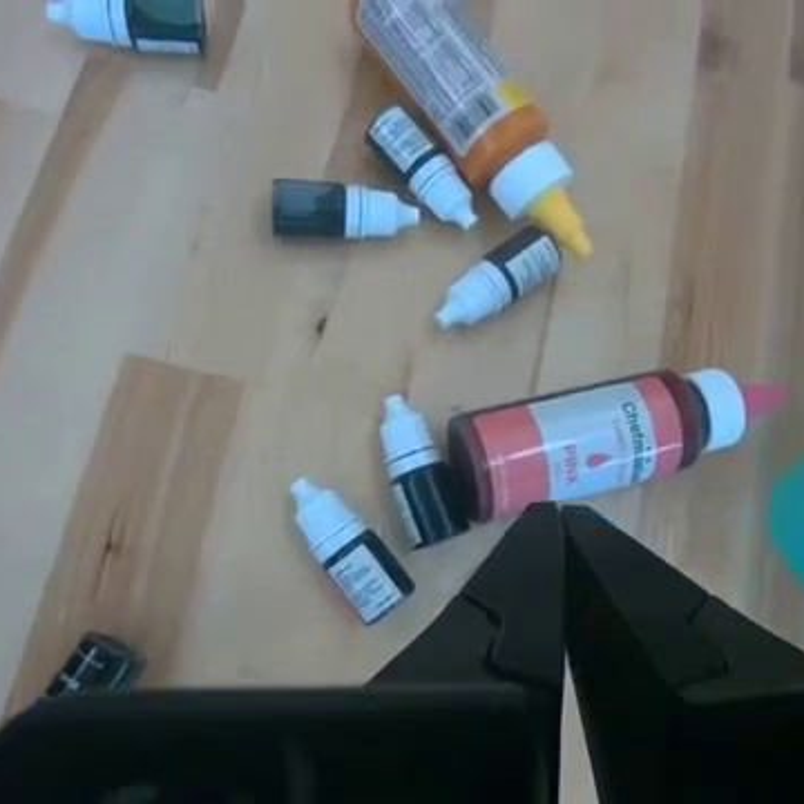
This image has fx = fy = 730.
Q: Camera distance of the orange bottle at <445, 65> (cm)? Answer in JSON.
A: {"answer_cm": 24.2}
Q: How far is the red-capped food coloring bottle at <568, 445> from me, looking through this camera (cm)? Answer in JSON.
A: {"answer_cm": 21.9}
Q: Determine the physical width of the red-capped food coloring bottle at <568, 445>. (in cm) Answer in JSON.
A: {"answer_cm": 3.2}
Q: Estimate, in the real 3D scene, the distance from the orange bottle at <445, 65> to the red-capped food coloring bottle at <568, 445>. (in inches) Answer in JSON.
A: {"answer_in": 5.3}
